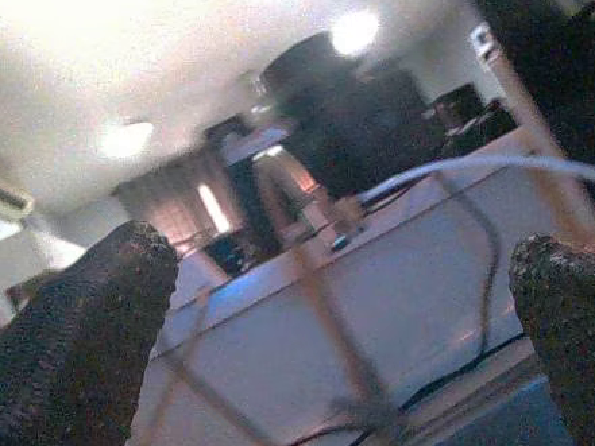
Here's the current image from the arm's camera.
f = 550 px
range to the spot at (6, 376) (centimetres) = 6.3
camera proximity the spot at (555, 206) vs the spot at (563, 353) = spot at (563, 353)
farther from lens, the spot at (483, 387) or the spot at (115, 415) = spot at (483, 387)
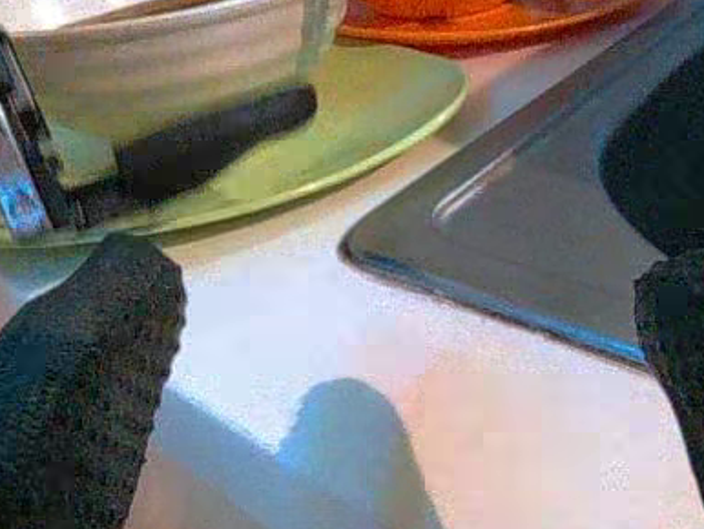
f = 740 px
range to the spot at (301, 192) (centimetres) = 23.3
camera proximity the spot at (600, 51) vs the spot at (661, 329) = spot at (661, 329)
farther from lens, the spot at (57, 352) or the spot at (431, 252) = spot at (431, 252)
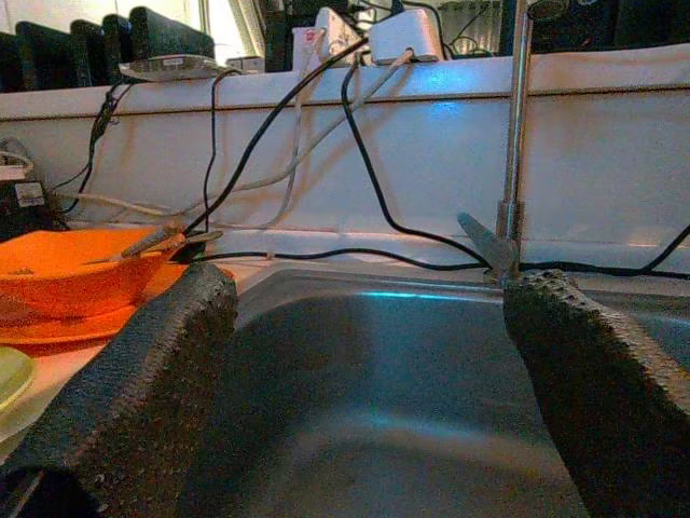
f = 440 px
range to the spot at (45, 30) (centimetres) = 67.9
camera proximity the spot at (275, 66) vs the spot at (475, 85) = spot at (475, 85)
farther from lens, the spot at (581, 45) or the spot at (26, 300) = spot at (581, 45)
